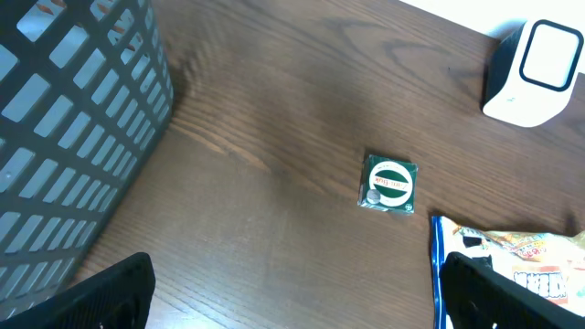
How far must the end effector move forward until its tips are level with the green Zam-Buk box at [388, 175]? 0.253 m
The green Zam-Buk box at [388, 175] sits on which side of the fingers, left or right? right
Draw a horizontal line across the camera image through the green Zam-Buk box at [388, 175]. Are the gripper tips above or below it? below
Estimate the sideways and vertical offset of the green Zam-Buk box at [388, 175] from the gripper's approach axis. right by 0.117 m; down by 0.100 m
